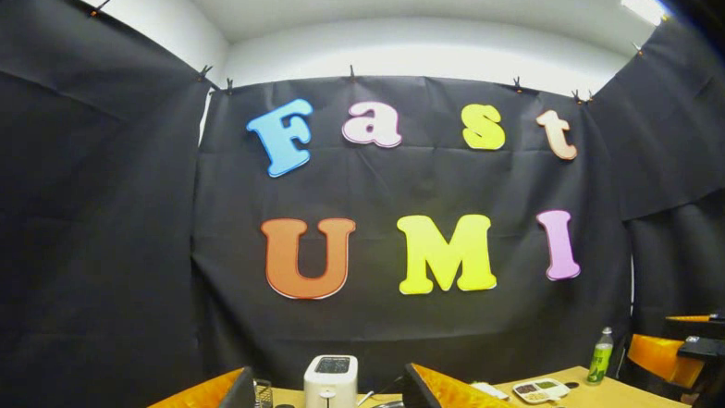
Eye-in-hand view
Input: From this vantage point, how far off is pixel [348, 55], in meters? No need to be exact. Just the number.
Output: 1.96
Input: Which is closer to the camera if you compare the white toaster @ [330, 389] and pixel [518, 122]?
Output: white toaster @ [330, 389]
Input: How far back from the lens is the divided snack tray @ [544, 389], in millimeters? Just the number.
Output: 584
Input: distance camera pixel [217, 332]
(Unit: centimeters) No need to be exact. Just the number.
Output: 88
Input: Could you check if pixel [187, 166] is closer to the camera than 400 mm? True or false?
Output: false
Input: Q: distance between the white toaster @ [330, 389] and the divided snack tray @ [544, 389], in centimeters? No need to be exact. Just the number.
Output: 64
